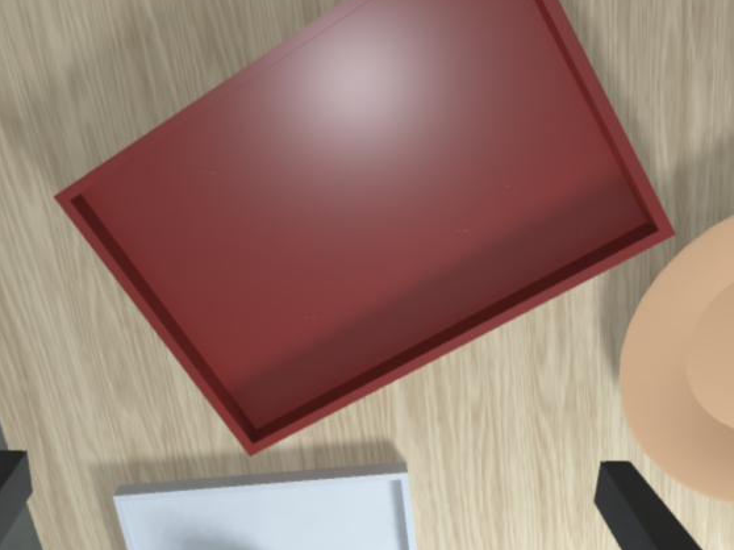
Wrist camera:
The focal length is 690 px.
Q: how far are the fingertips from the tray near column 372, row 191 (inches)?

11.4in

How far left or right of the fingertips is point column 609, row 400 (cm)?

right by 18.8cm

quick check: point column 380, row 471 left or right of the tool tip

right

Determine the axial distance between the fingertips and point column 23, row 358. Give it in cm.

30.2cm

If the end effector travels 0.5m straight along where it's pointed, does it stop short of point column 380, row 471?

no

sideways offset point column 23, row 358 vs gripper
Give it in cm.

left by 19.5cm

